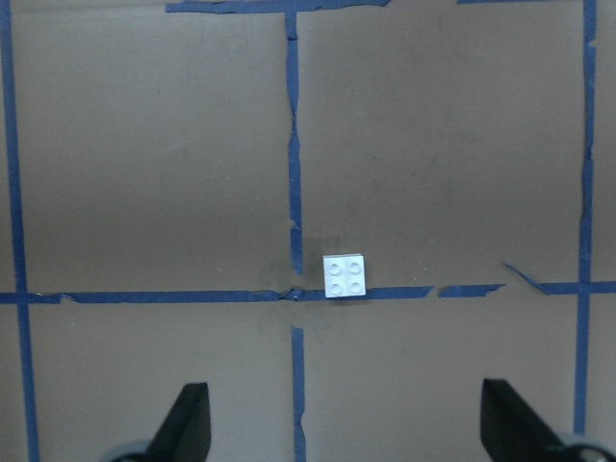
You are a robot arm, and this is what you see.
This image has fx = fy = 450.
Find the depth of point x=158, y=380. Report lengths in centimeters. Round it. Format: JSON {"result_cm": 39}
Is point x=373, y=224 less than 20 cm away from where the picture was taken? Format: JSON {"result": false}
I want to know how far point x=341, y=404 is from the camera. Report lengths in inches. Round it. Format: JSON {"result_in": 15}
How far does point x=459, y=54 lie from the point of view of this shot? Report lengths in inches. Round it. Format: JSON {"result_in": 14}
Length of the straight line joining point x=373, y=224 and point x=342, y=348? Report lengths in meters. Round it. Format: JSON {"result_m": 0.11}
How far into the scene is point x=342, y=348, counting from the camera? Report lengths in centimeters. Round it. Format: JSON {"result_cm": 38}
